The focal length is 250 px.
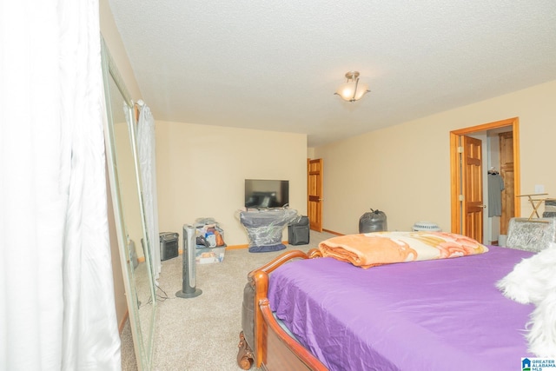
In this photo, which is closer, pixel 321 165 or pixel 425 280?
pixel 425 280

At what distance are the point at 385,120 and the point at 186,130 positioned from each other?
11.9 feet

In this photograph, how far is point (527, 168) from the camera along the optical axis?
3.07 metres

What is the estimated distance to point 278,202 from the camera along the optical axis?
518 centimetres

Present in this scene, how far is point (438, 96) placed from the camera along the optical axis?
3.30 metres

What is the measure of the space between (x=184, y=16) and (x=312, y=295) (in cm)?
202

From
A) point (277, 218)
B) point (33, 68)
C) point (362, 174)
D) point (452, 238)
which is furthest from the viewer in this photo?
point (362, 174)

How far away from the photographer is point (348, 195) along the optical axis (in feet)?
19.6

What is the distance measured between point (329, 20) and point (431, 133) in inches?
125

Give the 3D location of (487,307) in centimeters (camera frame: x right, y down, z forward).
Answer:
(80, 46, 96)

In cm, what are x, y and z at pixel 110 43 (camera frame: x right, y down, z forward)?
(-118, -100, 178)

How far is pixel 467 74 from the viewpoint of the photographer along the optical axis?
268 cm

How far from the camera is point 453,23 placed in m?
1.86

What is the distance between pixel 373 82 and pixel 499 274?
7.51 ft

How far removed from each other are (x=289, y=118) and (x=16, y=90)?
3.93 metres

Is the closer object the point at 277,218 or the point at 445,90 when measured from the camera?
the point at 445,90

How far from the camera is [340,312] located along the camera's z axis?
38.9 inches

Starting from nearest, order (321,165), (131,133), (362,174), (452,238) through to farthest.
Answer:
(452,238) → (131,133) → (362,174) → (321,165)

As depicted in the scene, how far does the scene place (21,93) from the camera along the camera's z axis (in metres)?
0.63

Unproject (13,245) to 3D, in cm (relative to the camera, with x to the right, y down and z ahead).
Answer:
(-66, 15, 63)

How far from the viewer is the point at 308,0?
1.65 meters

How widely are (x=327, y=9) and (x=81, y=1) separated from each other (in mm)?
1441

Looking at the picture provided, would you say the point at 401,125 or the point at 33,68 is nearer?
the point at 33,68
